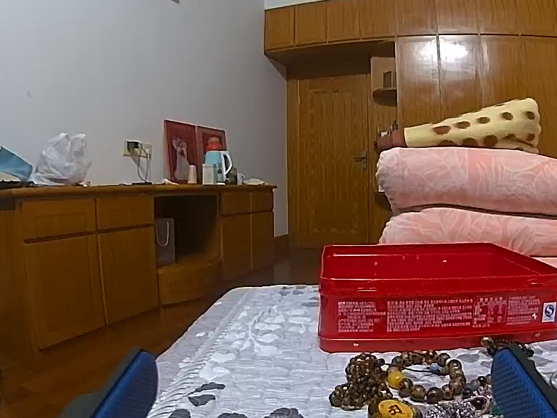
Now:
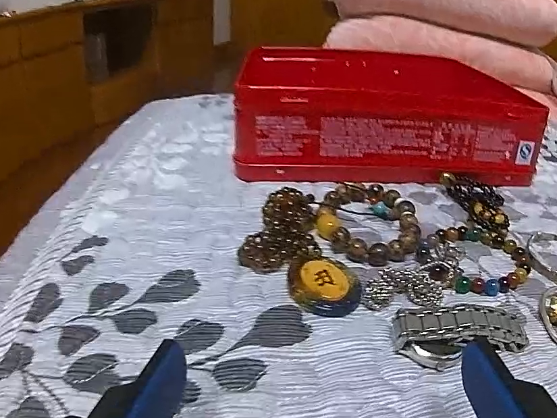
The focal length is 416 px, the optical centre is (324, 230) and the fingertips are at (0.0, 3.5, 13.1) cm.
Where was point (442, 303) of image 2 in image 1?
out of view
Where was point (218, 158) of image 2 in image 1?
[303, 335]
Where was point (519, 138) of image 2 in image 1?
[543, 301]
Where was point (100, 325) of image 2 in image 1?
out of view
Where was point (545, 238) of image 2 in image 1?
out of view
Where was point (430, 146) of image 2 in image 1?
[472, 318]
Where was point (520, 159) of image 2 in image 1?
[545, 318]
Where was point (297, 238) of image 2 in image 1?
[374, 386]
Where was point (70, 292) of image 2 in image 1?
[199, 416]
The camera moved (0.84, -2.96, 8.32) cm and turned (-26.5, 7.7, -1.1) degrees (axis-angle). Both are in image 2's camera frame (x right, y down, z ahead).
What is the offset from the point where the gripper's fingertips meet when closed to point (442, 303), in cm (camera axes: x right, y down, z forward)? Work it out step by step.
Match in image 1: out of view, so can't triangulate
Depth ~ 19.3 cm
Right of the camera ~ 5.7 cm
Down from the camera ~ 3.5 cm
Offset = (right, down, depth) - fingertips = (5.7, 3.5, 19.3) - (0.0, 3.5, 13.1) = (5.7, 0.0, 6.2) cm
Would the fingertips close on that exact spot? no
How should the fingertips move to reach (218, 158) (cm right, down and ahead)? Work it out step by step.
Match in image 1: (303, 335)
Lens distortion: too large to triangulate
Depth ~ 32.6 cm
Right of the camera ~ -8.6 cm
Down from the camera ~ -5.8 cm
Offset = (right, down, depth) - fingertips = (-8.6, -5.8, 32.6) - (0.0, 3.5, 13.1) = (-8.6, -9.3, 19.5) cm
Would the fingertips close on that exact spot? no
